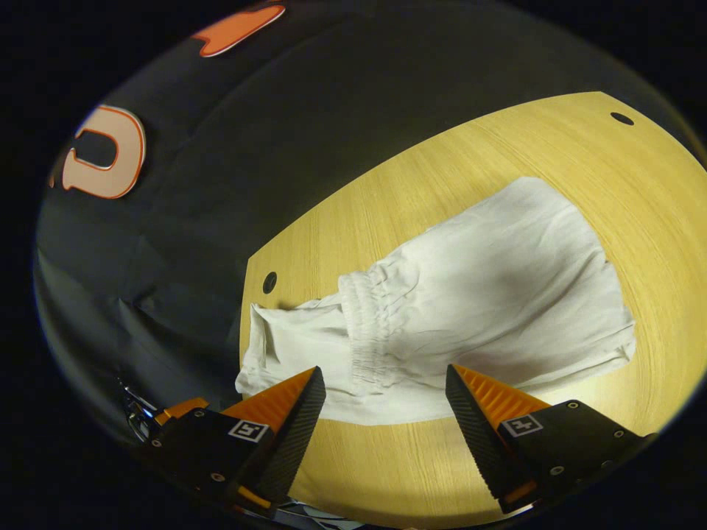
Q: At what distance from the camera does the spot at [347, 198] appear?
A: 46.9 centimetres
Q: At what distance from the camera does the spot at [456, 408] appear?
A: 10.1 centimetres
Q: At what distance from the camera does the spot at [210, 153] appear?
A: 31.3 centimetres
Q: At what distance from the camera does the spot at [267, 330] appear?
A: 39.1 centimetres
Q: At what distance from the camera does the spot at [422, 285] appear?
A: 25.4 centimetres
Q: At what distance from the camera does the spot at [273, 373] appear?
A: 37.8 centimetres
